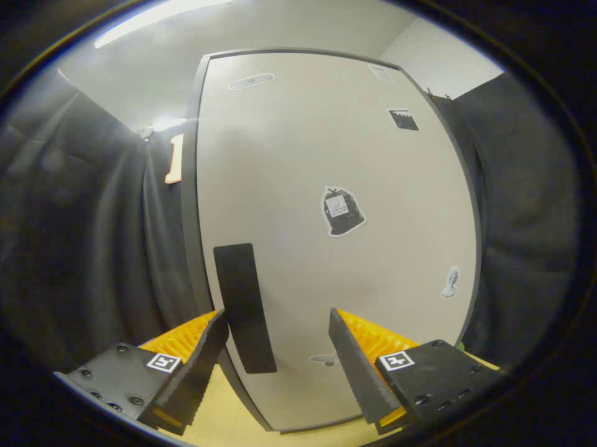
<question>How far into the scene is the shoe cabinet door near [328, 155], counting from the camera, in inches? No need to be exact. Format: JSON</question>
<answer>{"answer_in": 8}</answer>
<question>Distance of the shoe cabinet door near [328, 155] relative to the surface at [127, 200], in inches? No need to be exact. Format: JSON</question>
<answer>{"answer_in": 31}</answer>
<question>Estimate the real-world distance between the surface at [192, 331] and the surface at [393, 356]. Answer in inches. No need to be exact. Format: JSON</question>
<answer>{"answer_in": 5}</answer>
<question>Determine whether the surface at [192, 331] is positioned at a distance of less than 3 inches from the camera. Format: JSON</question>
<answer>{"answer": false}</answer>
